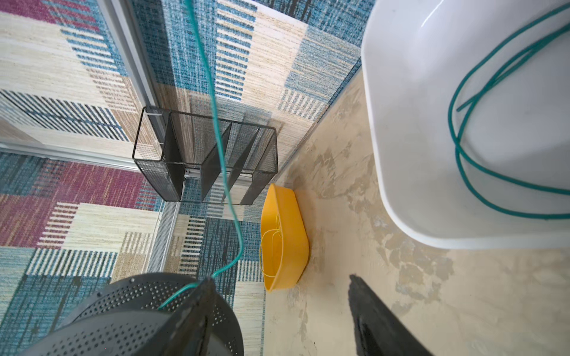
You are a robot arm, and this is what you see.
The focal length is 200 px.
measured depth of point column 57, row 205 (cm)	66.3
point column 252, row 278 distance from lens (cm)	77.4
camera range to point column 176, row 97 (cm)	48.4
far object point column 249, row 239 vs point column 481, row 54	point column 249, row 239
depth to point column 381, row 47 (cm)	22.9
